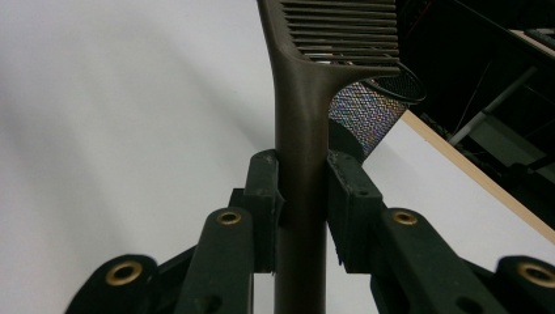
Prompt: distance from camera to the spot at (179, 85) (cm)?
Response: 29.0 centimeters

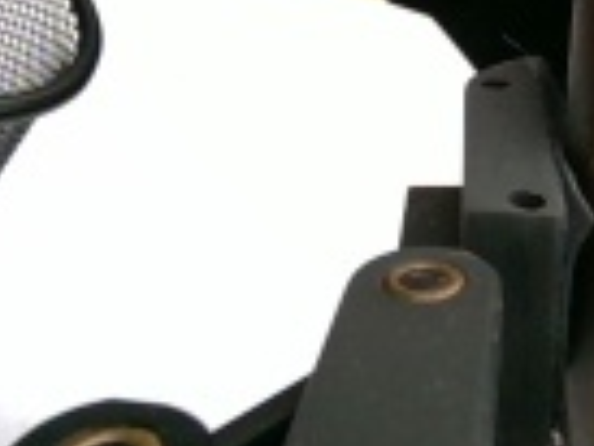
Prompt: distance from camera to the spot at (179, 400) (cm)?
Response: 31.6 centimeters

